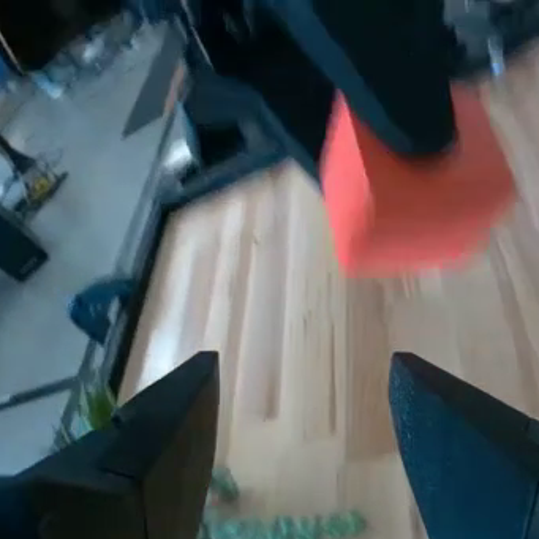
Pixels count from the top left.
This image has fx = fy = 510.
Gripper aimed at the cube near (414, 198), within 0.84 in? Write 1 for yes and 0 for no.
0
